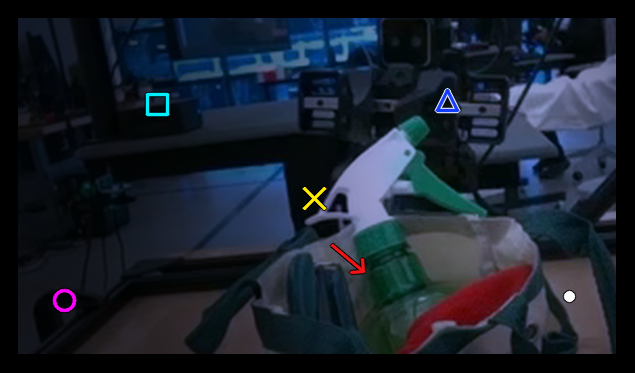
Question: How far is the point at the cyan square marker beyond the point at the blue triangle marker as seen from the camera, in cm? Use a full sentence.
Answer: In this image, the point at the cyan square marker is behind the point at the blue triangle marker by roughly 62.6 centimetres.

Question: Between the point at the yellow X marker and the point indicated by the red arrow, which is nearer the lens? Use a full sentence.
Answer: In this photo, of the point indicated by the red arrow and the point at the yellow X marker, the one closer to the camera is the point indicated by the red arrow.

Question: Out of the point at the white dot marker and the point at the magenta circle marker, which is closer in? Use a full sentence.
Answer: Between the point at the white dot marker and the point at the magenta circle marker, the lens is nearest to the point at the white dot marker.

